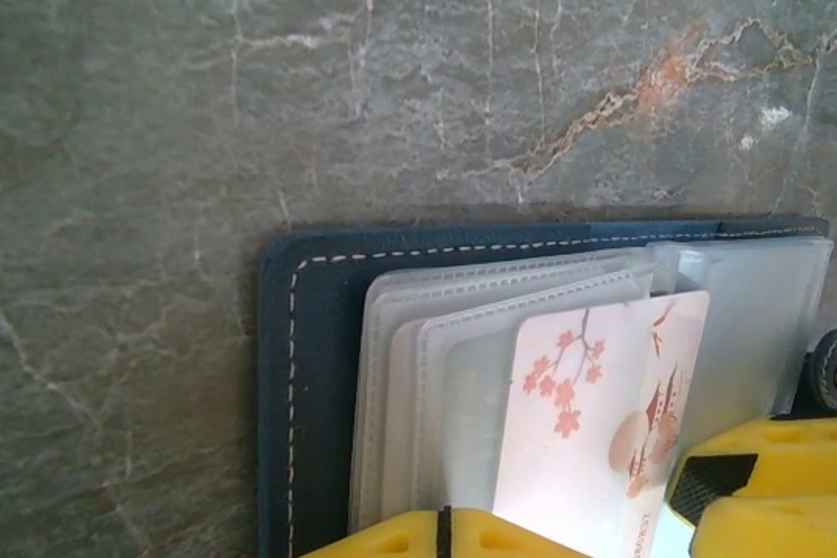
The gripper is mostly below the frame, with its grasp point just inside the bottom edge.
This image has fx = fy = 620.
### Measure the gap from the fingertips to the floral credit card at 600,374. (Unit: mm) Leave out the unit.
42

